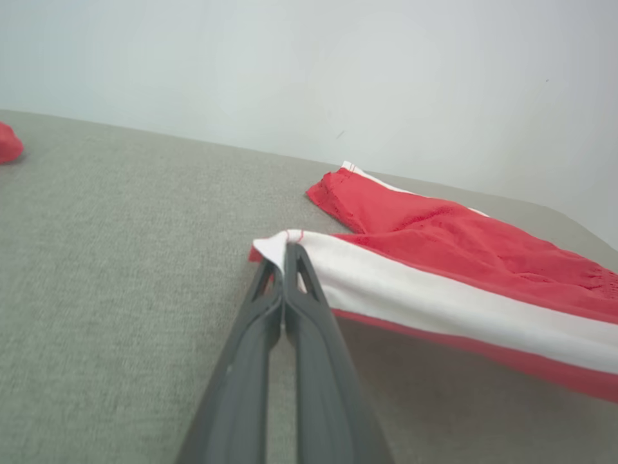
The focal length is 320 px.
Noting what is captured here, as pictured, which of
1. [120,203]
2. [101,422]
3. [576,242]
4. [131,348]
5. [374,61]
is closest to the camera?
[101,422]

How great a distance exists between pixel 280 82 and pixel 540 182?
2.304ft

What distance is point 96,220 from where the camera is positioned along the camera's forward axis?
0.701ft

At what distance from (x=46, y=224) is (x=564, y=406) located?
0.387 meters

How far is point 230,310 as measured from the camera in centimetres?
19.0

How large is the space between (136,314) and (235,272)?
7.0 cm

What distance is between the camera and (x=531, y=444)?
19.2 centimetres

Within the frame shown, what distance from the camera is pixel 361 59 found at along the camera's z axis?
22.17 inches

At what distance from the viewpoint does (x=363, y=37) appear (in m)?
0.543

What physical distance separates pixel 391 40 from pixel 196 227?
51.1 centimetres

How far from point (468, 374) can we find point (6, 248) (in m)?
0.314

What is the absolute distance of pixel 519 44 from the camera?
0.613 m

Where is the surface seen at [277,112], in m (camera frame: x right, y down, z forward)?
(-0.059, -0.219, 0.575)

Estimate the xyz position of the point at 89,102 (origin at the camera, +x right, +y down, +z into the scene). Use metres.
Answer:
(-0.367, -0.219, 0.486)

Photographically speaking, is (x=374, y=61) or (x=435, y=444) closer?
(x=435, y=444)

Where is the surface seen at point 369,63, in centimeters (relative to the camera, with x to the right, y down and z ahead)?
(10.6, -29.8, 57.0)

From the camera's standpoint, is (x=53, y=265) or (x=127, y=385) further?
(x=53, y=265)

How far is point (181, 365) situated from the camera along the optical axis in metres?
0.155

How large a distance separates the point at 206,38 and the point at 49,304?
479 mm

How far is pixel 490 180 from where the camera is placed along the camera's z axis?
30.88 inches

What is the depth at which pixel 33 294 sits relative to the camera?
0.155 metres

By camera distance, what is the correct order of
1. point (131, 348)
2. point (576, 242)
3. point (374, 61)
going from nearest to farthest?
point (131, 348) < point (576, 242) < point (374, 61)

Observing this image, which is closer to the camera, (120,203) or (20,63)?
(120,203)
